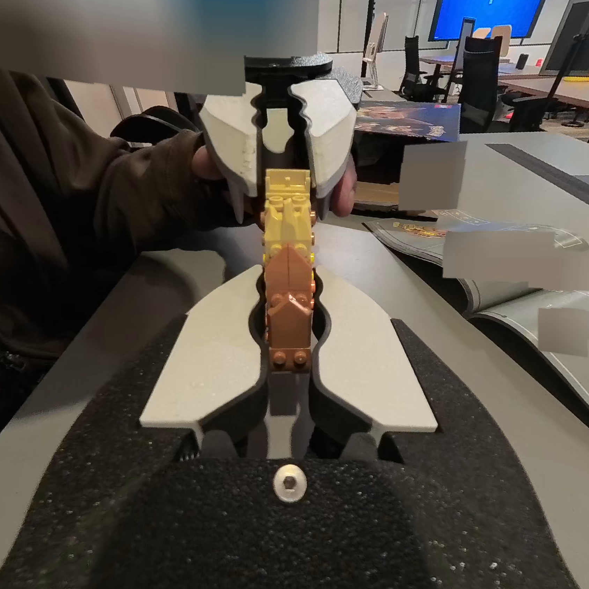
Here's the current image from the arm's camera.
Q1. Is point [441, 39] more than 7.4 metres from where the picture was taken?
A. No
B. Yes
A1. A. No

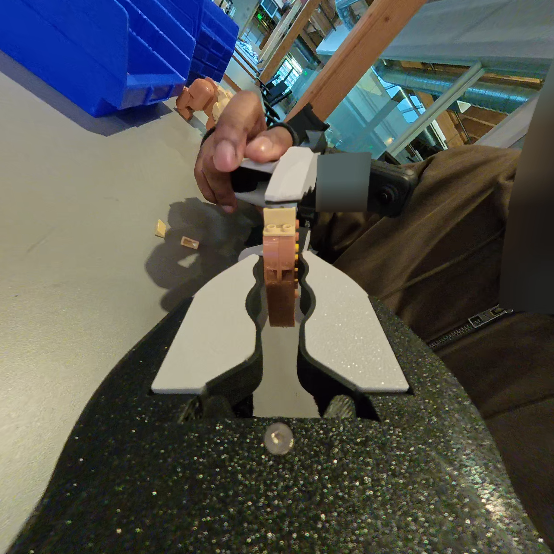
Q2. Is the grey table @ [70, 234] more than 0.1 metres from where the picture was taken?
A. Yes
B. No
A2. A. Yes

